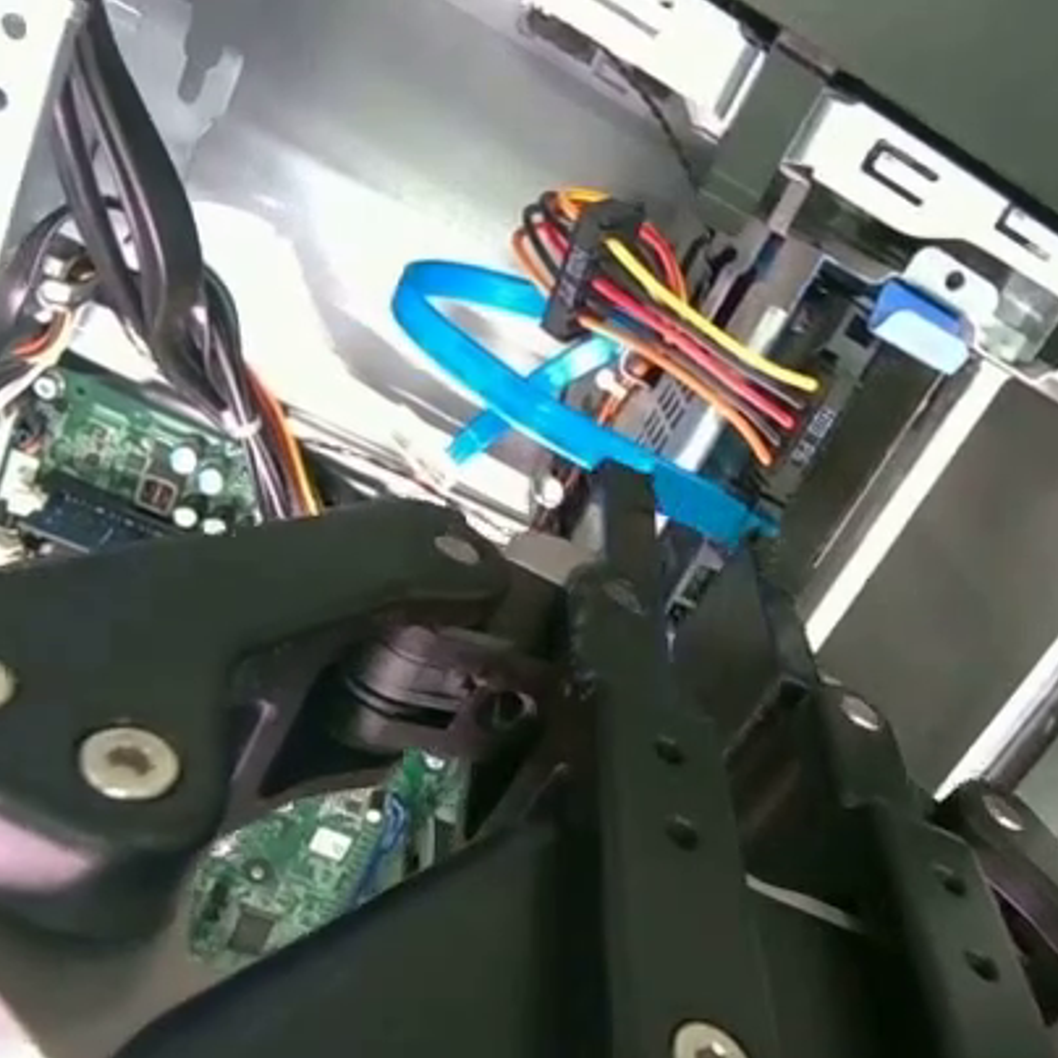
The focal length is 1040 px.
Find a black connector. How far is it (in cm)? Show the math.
Pixel: (603, 221)
Endpoints: (549, 335), (622, 202)
Size in the image = √((622 - 549)² + (335 - 202)²) = 152 px
True size ≈ 2.6 cm
Distance from the camera = focal length · true size / size in the image = 1040 · 2.6 / 152 = 17.8 cm
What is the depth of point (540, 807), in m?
0.090
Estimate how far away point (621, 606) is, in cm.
11.2
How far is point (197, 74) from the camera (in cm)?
23.7
